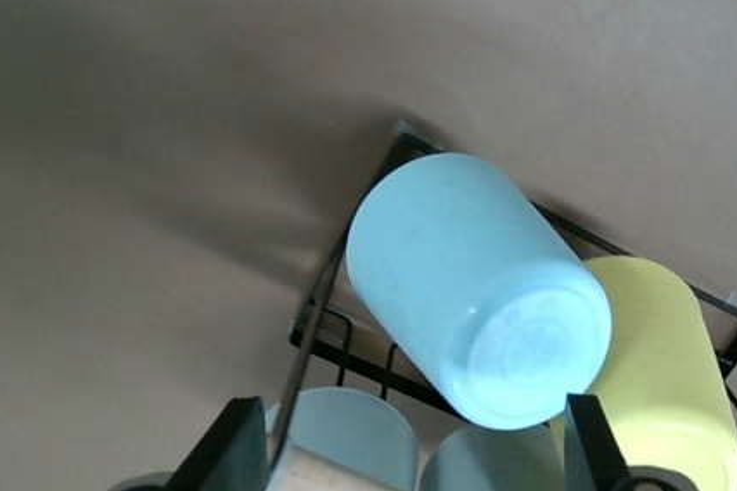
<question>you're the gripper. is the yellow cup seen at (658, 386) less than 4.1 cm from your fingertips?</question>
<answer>No.</answer>
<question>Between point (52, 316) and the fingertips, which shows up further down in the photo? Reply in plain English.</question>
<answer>The fingertips are further down in the photo.</answer>
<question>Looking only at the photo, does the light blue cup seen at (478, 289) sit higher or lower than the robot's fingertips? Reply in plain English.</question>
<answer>In the photo, the light blue cup seen at (478, 289) appears higher than the robot's fingertips.</answer>
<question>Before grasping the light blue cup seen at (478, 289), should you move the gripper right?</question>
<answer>Yes.</answer>
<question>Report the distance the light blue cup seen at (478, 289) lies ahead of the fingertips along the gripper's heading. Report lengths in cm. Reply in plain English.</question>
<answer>For the fingertips to be even with the light blue cup seen at (478, 289), the arm must advance 3.6 cm.</answer>
